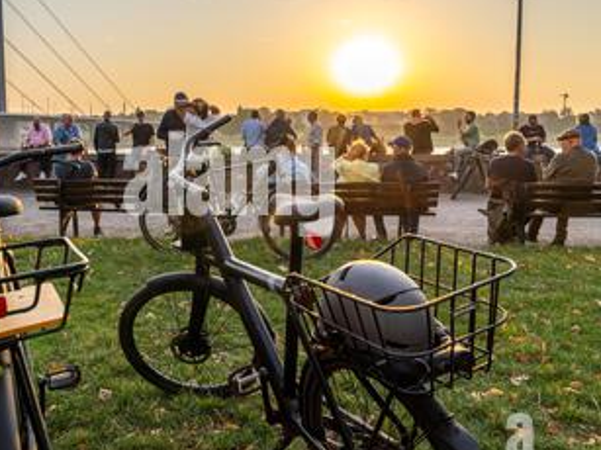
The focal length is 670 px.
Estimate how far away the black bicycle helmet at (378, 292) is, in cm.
213.9
